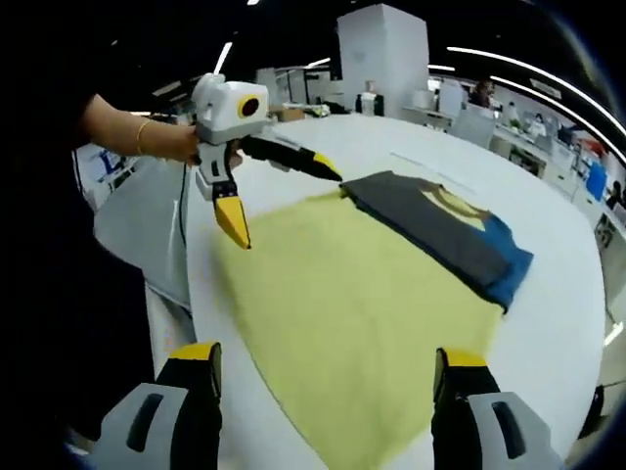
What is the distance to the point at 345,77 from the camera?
2427 millimetres

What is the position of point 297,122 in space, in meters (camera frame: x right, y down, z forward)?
(-0.164, -0.807, 1.107)

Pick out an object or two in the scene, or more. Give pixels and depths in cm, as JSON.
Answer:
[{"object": "garment", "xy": [440, 231], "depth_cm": 27.5}, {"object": "template", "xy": [352, 313], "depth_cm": 20.3}]

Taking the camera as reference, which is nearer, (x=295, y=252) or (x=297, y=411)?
(x=297, y=411)

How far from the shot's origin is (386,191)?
0.36 m

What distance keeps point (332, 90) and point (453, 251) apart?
12.538 ft

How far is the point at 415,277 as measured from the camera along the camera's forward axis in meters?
0.23

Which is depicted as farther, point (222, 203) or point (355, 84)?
point (355, 84)

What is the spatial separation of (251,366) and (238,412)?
0.05m

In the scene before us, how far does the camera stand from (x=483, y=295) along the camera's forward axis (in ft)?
0.62

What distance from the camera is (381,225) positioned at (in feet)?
0.98

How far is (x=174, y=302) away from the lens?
22.2cm

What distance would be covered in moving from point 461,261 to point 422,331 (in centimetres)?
11.7

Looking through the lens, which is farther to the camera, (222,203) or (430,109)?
(430,109)

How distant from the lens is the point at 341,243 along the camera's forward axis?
0.28 m

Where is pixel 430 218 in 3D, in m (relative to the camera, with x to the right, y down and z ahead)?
(0.171, -0.054, 0.299)

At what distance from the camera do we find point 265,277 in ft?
0.81

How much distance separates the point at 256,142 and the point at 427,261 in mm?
257
